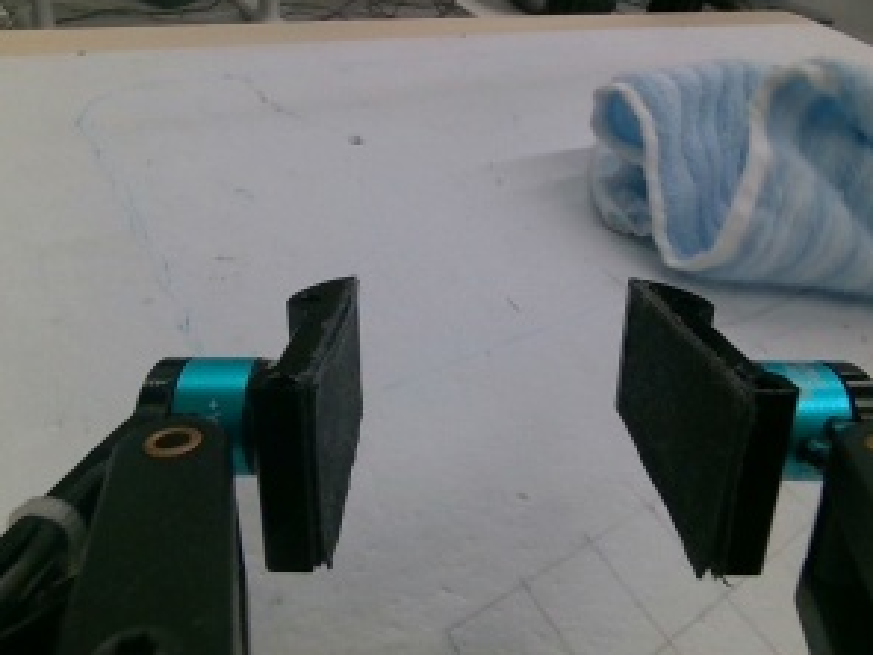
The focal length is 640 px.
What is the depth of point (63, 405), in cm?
14.4
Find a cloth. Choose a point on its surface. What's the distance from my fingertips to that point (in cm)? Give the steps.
Where the fingertips would meet: pixel (485, 343), depth ≈ 11.4 cm
Cloth: pixel (806, 175), depth ≈ 21.7 cm
Forward = object depth - fingertip depth = 21.7 - 11.4 = 10.3 cm
Right of the fingertips ≈ 11.9 cm
Down from the fingertips ≈ -5.0 cm
Total distance = sqrt(forward^2 + right^2 + down^2) = sqrt(10.3^2 + 11.9^2 + (-5.0)^2) = 16.5 cm
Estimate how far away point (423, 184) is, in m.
0.24
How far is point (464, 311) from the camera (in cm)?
19.2
